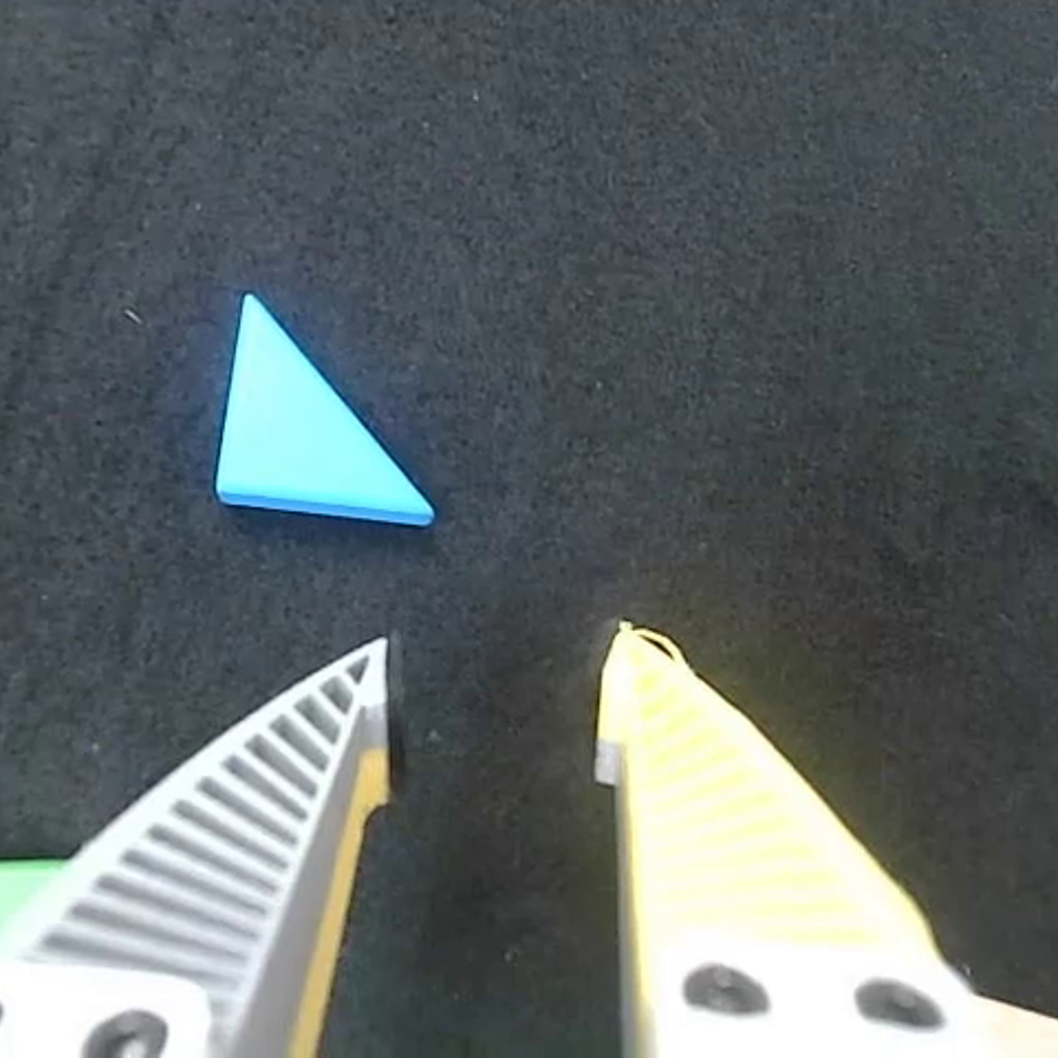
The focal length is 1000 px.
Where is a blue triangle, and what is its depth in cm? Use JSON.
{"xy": [296, 452], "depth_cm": 15.7}
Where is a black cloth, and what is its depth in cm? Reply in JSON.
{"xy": [752, 318], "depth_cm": 18.3}
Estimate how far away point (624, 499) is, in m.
0.171
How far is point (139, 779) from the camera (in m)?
0.151
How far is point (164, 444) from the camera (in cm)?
16.4
